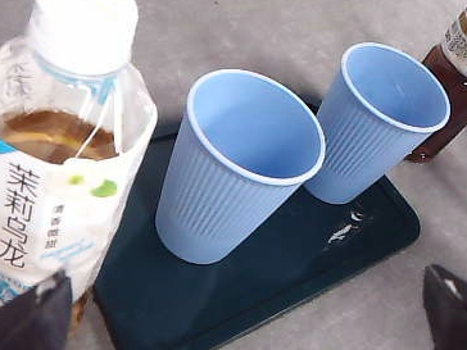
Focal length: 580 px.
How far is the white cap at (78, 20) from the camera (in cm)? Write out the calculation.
Physical size ≈ 2.9 cm
Opposite edges: (33, 10), (132, 34)
Apparent size = √((132 − 33)² + (34 − 10)²) = 102 px
Depth = focal length × physical size / apparent size = 580 × 2.9 / 102 = 16.5 cm
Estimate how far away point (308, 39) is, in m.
0.60
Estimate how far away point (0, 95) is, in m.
0.18
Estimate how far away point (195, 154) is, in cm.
30.5
